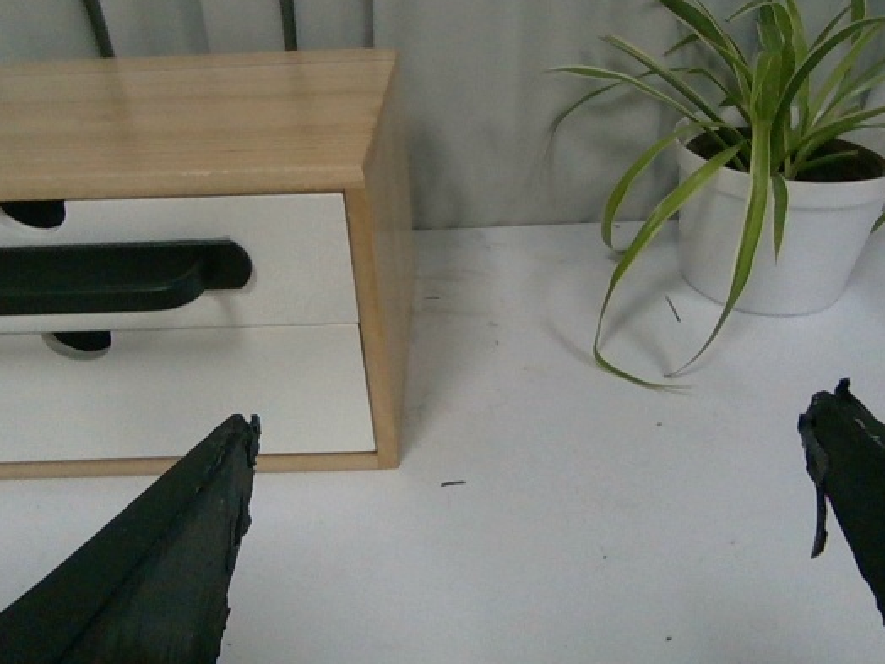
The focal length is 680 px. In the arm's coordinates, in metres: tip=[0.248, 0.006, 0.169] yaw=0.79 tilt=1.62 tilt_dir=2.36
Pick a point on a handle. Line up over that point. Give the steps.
Handle: at (135, 276)
Going straight down, the gripper lands: below the picture
Error right in the picture: about -0.167 m
Error up in the picture: about 0.214 m
Picture right, in the arm's axes = (cos(yaw), sin(yaw)) = (cos(0.79), sin(0.79)) = (0.704, 0.710)
Picture up, in the arm's axes = (-sin(yaw), cos(yaw)) = (-0.710, 0.704)
Move = error right * picture right + error up * picture up = -0.167 * (0.704, 0.710) + 0.214 * (-0.710, 0.704) = (-0.270, 0.032) m
New position = tip + move = (0.248, 0.006) + (-0.270, 0.032) = (-0.022, 0.038) m
Distance to move = sqrt((-0.270)^2 + 0.032^2) = 0.272 m
Lined up before moving (within 0.02 m)? 0.272 >= 0.02, so no
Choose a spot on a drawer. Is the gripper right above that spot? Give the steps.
Drawer: at (12, 401)
Going straight down, the gripper lands: below the picture
Error right in the picture: about -0.281 m
Error up in the picture: about 0.244 m
Picture right, in the arm's axes = (cos(yaw), sin(yaw)) = (cos(0.79), sin(0.79)) = (0.704, 0.710)
Picture up, in the arm's axes = (-sin(yaw), cos(yaw)) = (-0.710, 0.704)
Move = error right * picture right + error up * picture up = -0.281 * (0.704, 0.710) + 0.244 * (-0.710, 0.704) = (-0.371, -0.028) m
New position = tip + move = (0.248, 0.006) + (-0.371, -0.028) = (-0.123, -0.022) m
Distance to move = sqrt((-0.371)^2 + (-0.028)^2) = 0.372 m
Lined up (within 0.02 m)? 0.372 >= 0.02, so no
